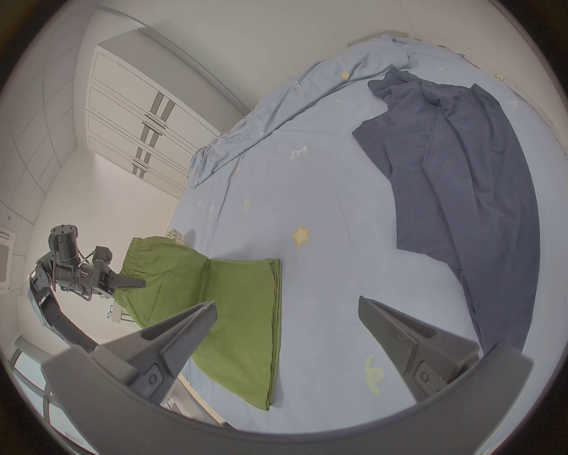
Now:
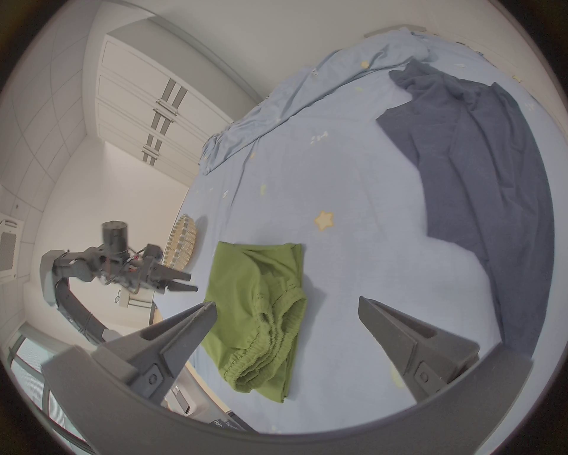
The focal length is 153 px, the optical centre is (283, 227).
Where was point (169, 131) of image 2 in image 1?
[158, 144]
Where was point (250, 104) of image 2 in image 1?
[238, 116]
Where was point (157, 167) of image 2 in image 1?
[147, 179]
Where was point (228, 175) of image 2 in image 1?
[215, 189]
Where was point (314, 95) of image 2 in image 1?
[295, 109]
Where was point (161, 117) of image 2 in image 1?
[150, 130]
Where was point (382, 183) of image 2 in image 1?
[355, 197]
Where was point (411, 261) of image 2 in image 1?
[382, 273]
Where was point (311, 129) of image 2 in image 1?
[291, 144]
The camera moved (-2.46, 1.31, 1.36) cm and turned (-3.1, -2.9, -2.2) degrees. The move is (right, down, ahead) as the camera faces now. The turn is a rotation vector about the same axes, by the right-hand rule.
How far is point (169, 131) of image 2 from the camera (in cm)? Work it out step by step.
Match in image 1: (158, 144)
Lens distortion: too large to triangulate
Depth ≈ 118.6 cm
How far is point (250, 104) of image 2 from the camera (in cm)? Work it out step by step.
Match in image 1: (238, 116)
Lens distortion: too large to triangulate
Depth ≈ 126.6 cm
